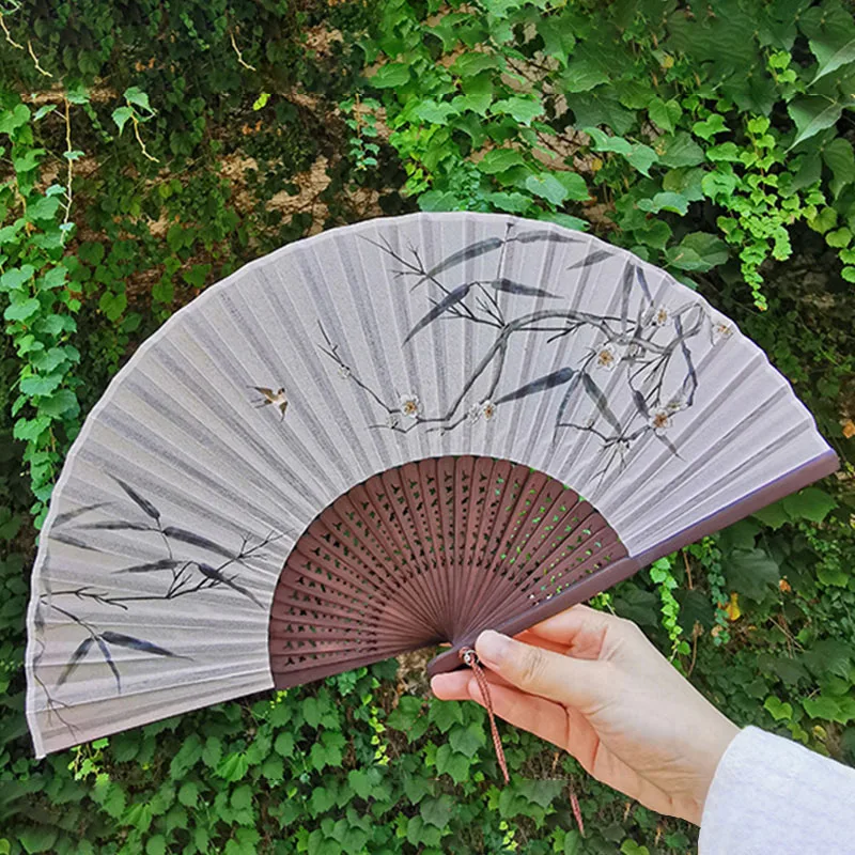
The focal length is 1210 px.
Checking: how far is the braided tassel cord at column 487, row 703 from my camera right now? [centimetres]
Approx. 55.5 centimetres.

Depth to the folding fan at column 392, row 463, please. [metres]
Approx. 0.561 metres.

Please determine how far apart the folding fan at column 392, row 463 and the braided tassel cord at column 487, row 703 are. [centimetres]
Approx. 11.9 centimetres.

